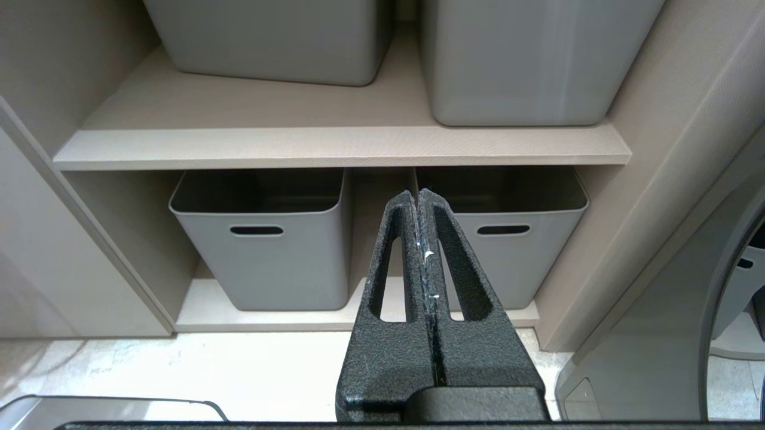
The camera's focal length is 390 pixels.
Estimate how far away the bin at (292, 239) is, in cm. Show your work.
True size ~ 24.6 cm
Opposite edges: (192, 241), (349, 239)
Apparent size = sqrt((349 - 192)**2 + (241 - 239)**2) = 157 px
Distance = focal length * true size / apparent size = 390 * 24.6 / 157 = 61.1 cm
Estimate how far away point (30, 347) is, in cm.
74.9
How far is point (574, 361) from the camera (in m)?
0.713
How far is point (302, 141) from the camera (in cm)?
49.6
